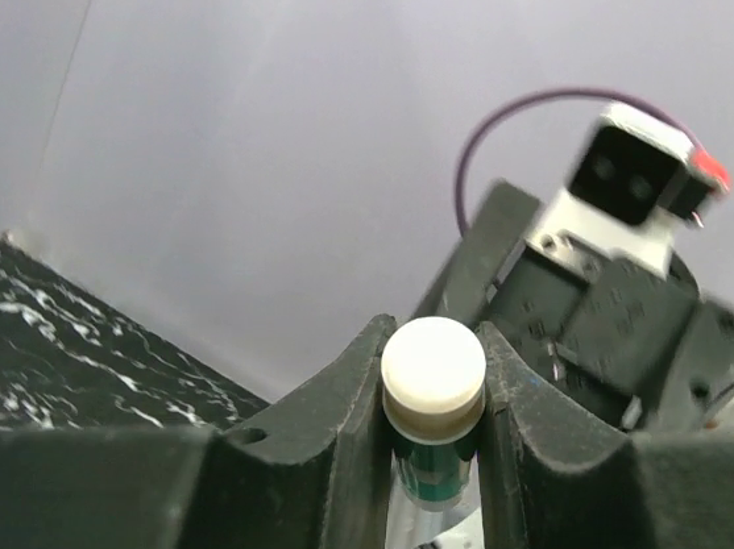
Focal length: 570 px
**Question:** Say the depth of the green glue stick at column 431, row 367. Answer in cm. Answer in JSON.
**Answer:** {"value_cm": 9.4}

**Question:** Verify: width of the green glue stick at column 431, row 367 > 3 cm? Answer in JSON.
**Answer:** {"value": false}

